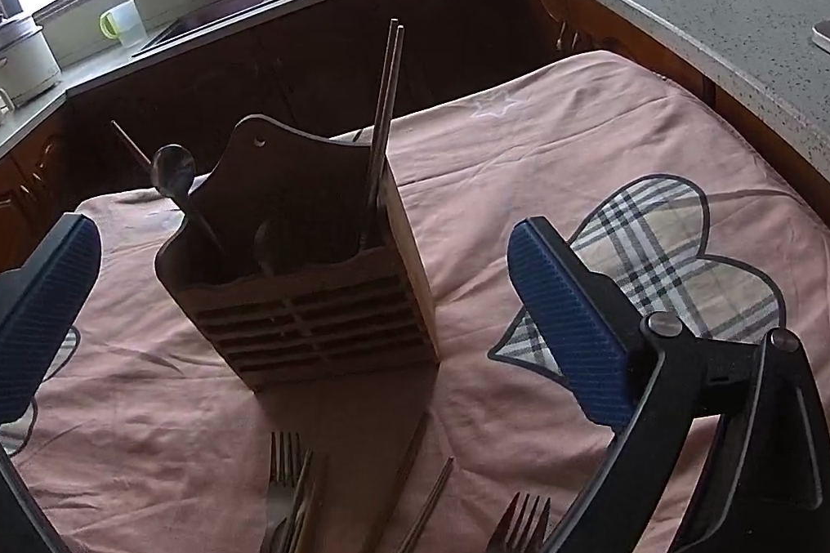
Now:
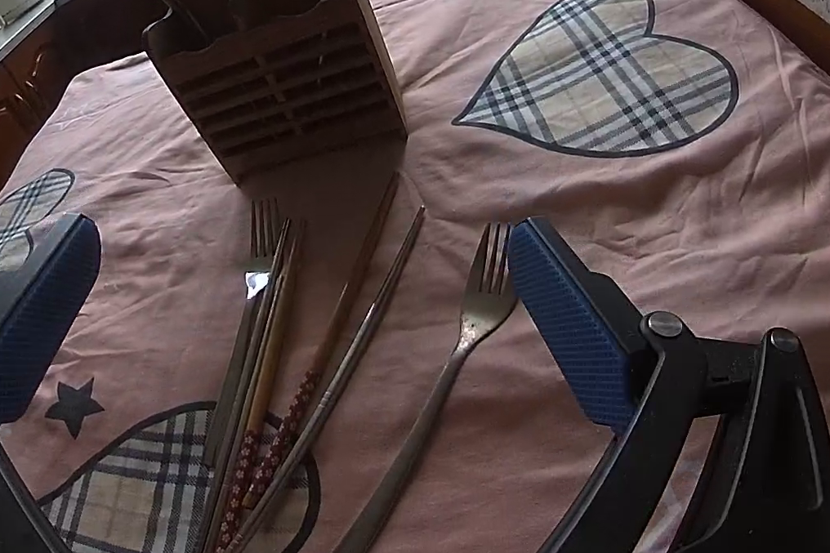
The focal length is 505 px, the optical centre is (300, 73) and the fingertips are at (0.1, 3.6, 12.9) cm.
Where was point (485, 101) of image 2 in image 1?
[524, 330]
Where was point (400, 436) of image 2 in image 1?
out of view
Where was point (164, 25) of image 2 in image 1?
[179, 244]
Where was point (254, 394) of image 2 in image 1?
out of view
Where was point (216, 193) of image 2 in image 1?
[232, 398]
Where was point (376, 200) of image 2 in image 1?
[404, 442]
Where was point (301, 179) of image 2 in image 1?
[324, 404]
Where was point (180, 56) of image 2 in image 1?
[198, 288]
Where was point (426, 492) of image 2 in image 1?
out of view
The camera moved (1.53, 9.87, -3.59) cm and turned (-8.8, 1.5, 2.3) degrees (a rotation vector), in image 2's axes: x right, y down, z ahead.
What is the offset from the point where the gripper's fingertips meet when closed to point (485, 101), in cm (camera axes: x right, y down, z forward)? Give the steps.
Match in image 1: (524, 330)
Lens distortion: too large to triangulate
Depth by eye: about 33.7 cm
Right of the camera: about 12.9 cm
Down from the camera: about 2.0 cm
From the fingertips = (right, down, depth) - fingertips = (12.9, 2.0, 33.7) - (0.1, 3.6, 12.9) = (12.8, -1.6, 20.8) cm
Between the fingers? no
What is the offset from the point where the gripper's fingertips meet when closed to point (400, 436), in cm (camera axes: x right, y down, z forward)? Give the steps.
Match in image 1: out of view, so can't triangulate
Depth by eye: about 17.0 cm
Right of the camera: about 4.2 cm
Down from the camera: about 15.4 cm
From the fingertips = (right, down, depth) - fingertips = (4.2, 15.4, 17.0) - (0.1, 3.6, 12.9) = (4.1, 11.8, 4.1) cm
Between the fingers? no
